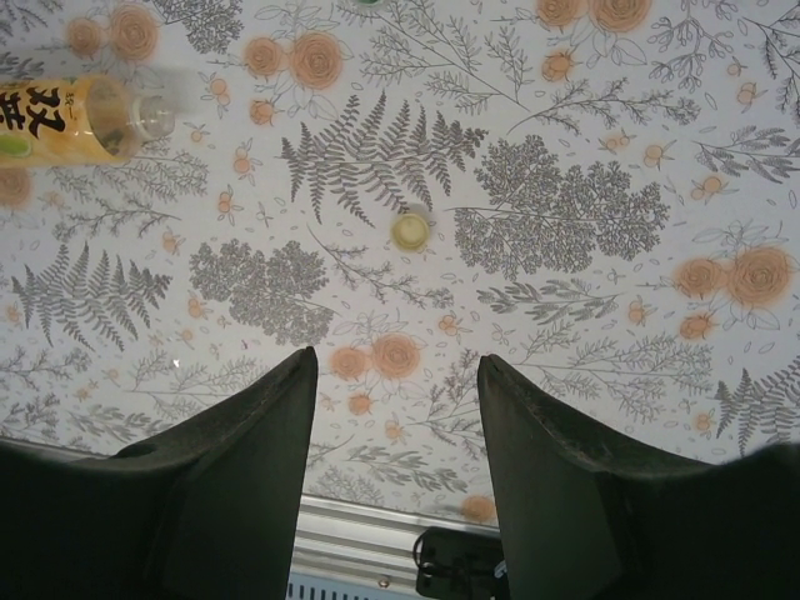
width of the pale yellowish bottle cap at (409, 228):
2.9 cm
